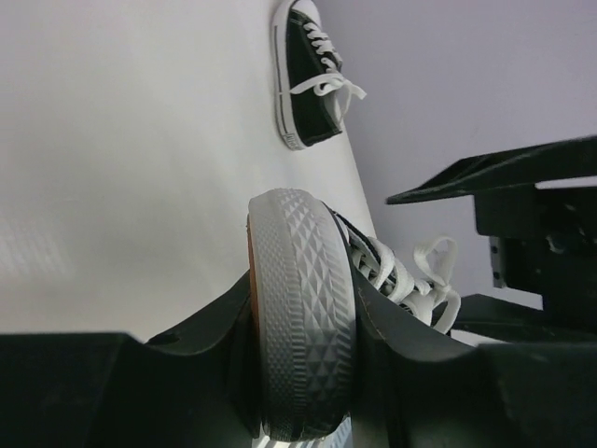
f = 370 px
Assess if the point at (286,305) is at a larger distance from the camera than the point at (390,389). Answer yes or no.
yes
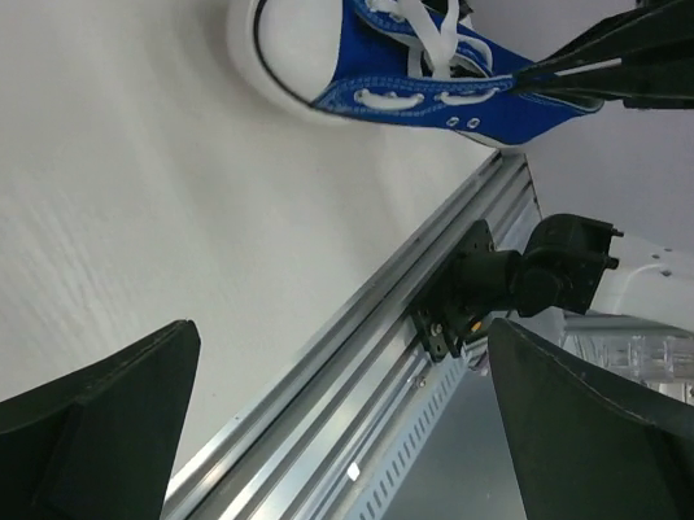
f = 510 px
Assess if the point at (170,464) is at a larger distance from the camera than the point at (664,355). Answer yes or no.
no
